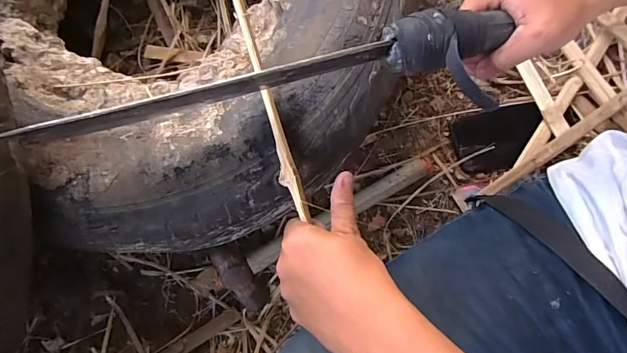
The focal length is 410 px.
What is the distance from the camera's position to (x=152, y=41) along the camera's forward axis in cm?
57.5

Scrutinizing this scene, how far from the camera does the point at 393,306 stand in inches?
10.18

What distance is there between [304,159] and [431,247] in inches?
6.29

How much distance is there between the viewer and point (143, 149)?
343mm

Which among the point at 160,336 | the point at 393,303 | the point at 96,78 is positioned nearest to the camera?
the point at 393,303

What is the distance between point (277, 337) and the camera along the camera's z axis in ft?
1.668

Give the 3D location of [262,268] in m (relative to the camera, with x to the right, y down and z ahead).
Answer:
(-0.062, 0.112, 0.497)

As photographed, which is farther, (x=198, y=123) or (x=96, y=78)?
(x=96, y=78)

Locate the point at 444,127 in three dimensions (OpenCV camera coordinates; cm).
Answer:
(17.9, -6.7, 55.5)

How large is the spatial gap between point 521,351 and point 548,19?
0.893ft

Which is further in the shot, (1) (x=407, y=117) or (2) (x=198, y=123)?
(1) (x=407, y=117)

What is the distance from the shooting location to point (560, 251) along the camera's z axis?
0.369 m

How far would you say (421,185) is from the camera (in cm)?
52.7

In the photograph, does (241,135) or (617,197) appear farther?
(617,197)

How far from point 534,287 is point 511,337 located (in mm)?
50

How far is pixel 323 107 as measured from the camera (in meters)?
0.343

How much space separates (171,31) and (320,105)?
324mm

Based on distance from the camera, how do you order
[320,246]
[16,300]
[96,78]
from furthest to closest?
[96,78], [16,300], [320,246]

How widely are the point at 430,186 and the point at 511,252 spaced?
0.171m

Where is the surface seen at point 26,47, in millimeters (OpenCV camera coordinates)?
(-302, -135, 428)

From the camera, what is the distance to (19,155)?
30.6 centimetres

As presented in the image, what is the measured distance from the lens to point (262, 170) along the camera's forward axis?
34.1 centimetres

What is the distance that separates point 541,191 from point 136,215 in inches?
15.86
